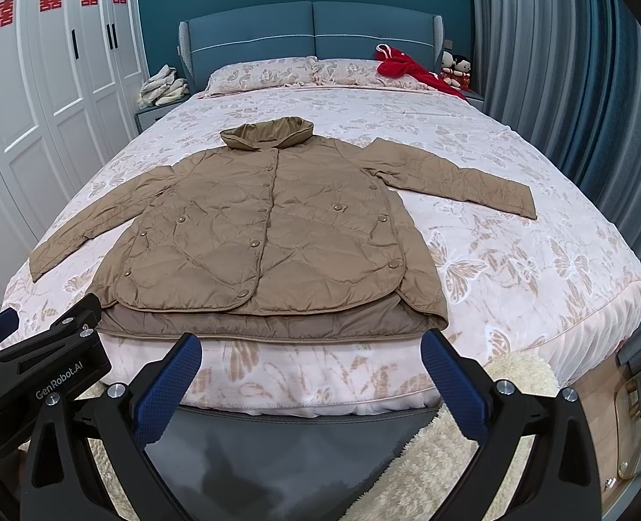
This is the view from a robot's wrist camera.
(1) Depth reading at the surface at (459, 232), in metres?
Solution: 0.411m
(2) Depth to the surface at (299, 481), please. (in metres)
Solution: 0.202m
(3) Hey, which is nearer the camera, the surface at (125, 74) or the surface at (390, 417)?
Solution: The surface at (390, 417)
